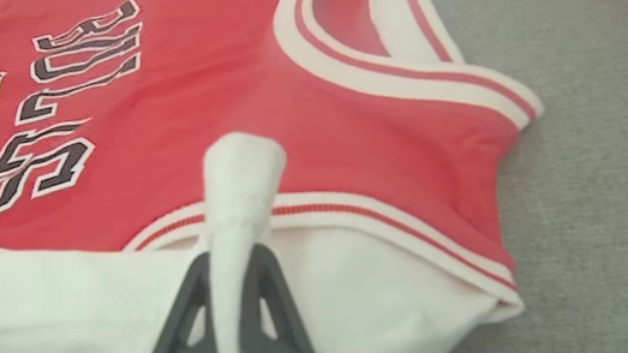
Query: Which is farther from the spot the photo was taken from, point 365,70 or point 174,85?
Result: Point 174,85.
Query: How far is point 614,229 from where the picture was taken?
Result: ~0.164m.
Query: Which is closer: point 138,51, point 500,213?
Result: Point 500,213.
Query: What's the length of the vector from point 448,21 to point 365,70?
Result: ~0.054m.
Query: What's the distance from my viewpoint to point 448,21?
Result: ~0.238m.
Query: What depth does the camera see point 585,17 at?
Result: ~0.221m.
